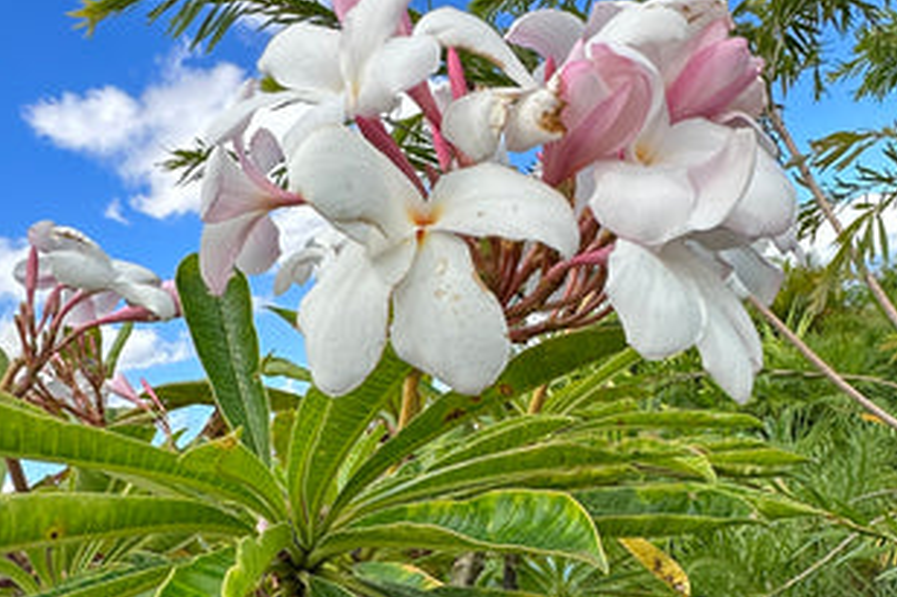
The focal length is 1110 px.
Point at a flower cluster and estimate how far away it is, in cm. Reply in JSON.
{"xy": [505, 182], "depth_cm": 39.2}
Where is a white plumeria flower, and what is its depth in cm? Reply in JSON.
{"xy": [415, 260], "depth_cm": 39.9}
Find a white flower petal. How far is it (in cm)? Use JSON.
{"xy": [449, 318], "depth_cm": 38.9}
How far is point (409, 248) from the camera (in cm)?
40.2
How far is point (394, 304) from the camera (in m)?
0.404
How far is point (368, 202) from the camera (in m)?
0.384
